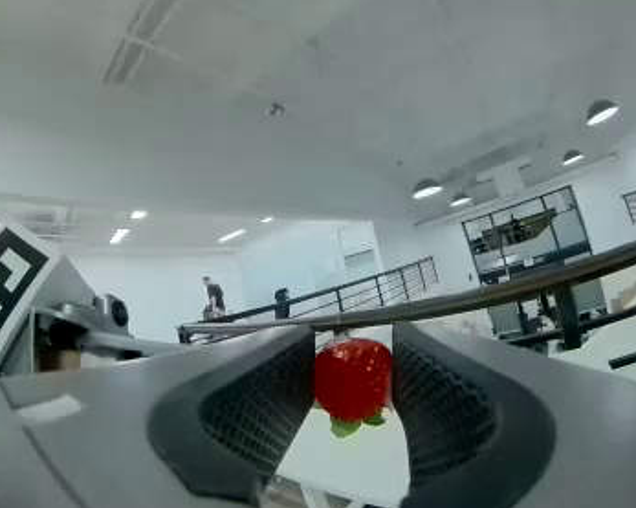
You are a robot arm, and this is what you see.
The range from the camera to the red strawberry at pixel x=352, y=378 is 0.12 metres.
Of the pair the surface at x=235, y=107 and the surface at x=325, y=43, the one farther out is the surface at x=235, y=107.
The surface at x=512, y=4 appears at a camera distance of 1.99 metres.
Measured from the camera, the closer of the surface at x=164, y=105 and the surface at x=248, y=419 is the surface at x=248, y=419.
In this image, the depth of the surface at x=345, y=33 is roughly 2.47 metres.
Looking through the camera, the surface at x=569, y=30 is about 2.15 metres away.
